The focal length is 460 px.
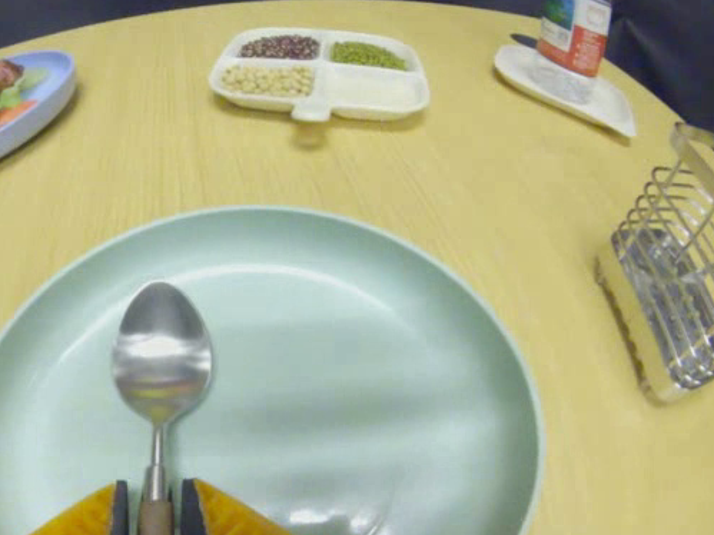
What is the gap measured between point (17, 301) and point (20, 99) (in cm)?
24.2

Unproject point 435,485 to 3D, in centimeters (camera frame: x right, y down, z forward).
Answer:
(3.5, 8.3, 14.5)

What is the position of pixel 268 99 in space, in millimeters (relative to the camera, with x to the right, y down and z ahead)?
(-50, -130, 289)

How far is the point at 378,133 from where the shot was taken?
0.30m

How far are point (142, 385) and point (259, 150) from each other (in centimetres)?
18.3

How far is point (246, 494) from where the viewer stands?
0.13 m

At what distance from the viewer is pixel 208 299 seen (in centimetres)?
18.1

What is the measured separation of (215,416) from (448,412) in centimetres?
8.7

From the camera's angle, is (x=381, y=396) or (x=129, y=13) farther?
(x=129, y=13)

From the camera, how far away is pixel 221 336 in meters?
0.17

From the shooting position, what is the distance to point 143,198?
0.23 metres

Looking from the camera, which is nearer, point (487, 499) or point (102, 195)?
point (487, 499)

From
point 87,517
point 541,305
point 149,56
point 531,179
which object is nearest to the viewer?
point 87,517

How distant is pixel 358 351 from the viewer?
0.18 metres

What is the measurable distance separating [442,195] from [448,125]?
9.6cm

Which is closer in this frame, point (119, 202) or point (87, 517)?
point (87, 517)

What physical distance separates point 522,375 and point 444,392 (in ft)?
0.11

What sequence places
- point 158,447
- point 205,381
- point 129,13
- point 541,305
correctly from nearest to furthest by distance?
point 158,447 → point 205,381 → point 541,305 → point 129,13

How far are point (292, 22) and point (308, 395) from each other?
0.47 m

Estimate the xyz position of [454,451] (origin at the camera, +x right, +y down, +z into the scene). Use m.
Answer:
(0.041, 0.072, 0.154)

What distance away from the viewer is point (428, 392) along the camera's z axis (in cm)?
16.9

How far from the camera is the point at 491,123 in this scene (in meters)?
0.33

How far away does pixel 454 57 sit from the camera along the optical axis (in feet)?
1.39
